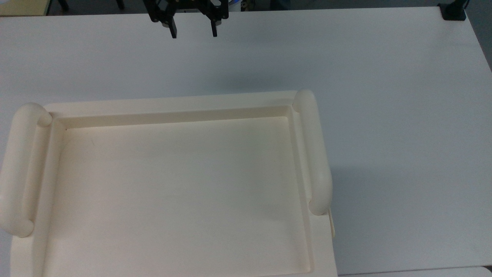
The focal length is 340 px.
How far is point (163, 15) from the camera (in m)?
0.60
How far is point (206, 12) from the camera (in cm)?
58.4
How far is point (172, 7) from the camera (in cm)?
57.4
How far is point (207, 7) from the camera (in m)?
0.58
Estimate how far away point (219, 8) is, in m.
0.60
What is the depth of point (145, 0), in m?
0.57
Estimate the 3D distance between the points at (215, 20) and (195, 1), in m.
0.06
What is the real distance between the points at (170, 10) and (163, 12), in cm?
3.3
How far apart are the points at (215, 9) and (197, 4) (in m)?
0.05
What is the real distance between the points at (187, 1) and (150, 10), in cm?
6.8
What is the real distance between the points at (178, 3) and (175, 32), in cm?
8.5
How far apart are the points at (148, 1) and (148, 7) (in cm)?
1.4
